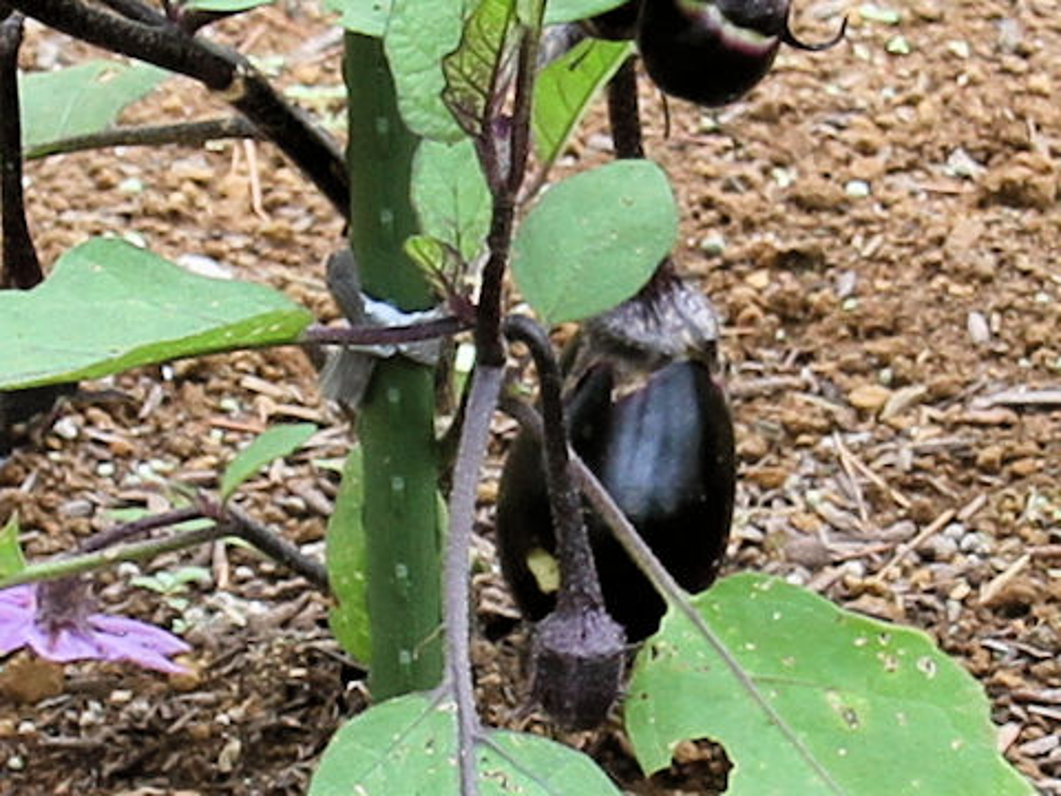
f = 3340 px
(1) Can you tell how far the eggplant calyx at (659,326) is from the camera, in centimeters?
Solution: 118.4
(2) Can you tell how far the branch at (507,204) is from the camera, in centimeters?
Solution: 85.5
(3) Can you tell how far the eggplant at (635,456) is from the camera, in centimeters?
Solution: 117.0
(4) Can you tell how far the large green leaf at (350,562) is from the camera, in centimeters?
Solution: 113.5
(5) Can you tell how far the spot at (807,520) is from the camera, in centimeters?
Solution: 137.3
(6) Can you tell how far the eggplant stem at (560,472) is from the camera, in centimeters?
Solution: 95.4
